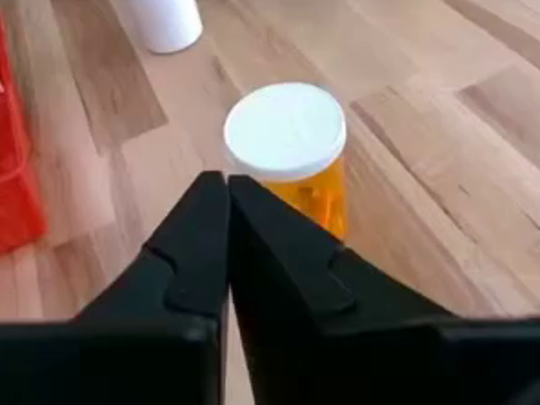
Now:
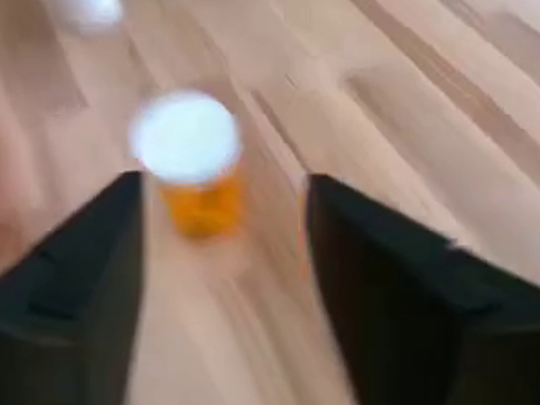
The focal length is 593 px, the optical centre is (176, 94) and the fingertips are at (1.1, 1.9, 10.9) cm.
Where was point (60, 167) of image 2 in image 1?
[135, 185]
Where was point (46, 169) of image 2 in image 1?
[121, 188]
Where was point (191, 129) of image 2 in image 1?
[293, 118]
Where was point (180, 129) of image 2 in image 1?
[280, 119]
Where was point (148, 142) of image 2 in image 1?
[240, 136]
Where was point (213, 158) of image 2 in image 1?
[320, 152]
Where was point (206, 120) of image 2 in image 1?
[311, 108]
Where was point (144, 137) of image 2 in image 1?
[235, 131]
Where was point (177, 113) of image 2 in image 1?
[276, 101]
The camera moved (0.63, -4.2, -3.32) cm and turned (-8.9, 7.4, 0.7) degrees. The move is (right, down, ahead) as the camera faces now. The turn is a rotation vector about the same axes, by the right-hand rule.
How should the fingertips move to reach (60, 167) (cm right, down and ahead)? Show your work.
In image 1: (135, 185)
Lens distortion: small
Without the rotation = (135, 185) rotated by (8.9, -7.4, -0.7) degrees = (58, 94)
Disparity in y = 94 - 167 = -73 px
Pixels from centre = 94 - 94 = 0 px
Depth = (focal length * move down - pixels from centre * move ahead) / disparity = (593 * (-4.2) - 0 * (-3.32)) / (-73) = (-2490.6 - 0) / (-73) = -2490.6 / (-73) = 34.1 cm
Right of the camera = (x - centre x) * depth / focal length = (60 - 176) * 34.1 / 593 = -6.7 cm
Down from the camera = (y - centre y) * depth / focal length = (167 - 94) * 34.1 / 593 = 4.2 cm
Offset = (right, down, depth) - fingertips = (-6.7, 4.2, 34.1) - (1.1, 1.9, 10.9) = (-7.8, 2.3, 23.2) cm
Would the fingertips close on that exact spot? no
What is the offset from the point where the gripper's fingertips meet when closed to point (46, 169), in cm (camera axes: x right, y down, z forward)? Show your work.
In image 1: (121, 188)
Lens distortion: small
Without the rotation = (121, 188) rotated by (8.9, -7.4, -0.7) degrees = (44, 97)
Disparity in y = 97 - 169 = -72 px
Pixels from centre = 97 - 94 = 3 px
Depth = (focal length * move down - pixels from centre * move ahead) / disparity = (593 * (-4.2) - 3 * (-3.32)) / (-72) = (-2490.6 - (-9.96)) / (-72) = -2480.64 / (-72) = 34.5 cm
Right of the camera = (x - centre x) * depth / focal length = (46 - 176) * 34.5 / 593 = -7.6 cm
Down from the camera = (y - centre y) * depth / focal length = (169 - 94) * 34.5 / 593 = 4.4 cm
Offset = (right, down, depth) - fingertips = (-7.6, 4.4, 34.5) - (1.1, 1.9, 10.9) = (-8.7, 2.5, 23.6) cm
Would the fingertips close on that exact spot? no
